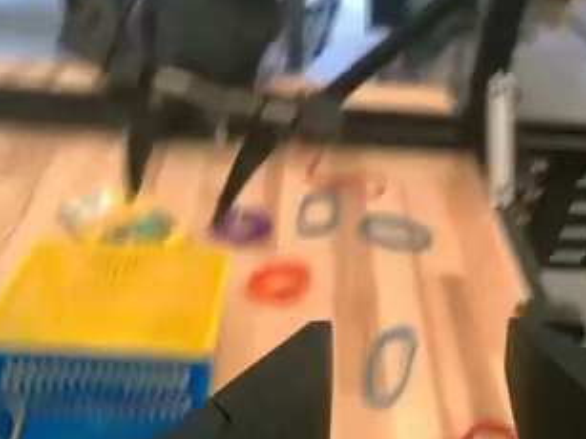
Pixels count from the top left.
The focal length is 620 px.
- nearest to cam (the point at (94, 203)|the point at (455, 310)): the point at (455, 310)
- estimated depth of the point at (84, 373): 42.1 centimeters
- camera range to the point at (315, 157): 73.2 centimeters
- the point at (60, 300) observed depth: 51.6 centimeters
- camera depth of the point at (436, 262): 58.5 centimeters
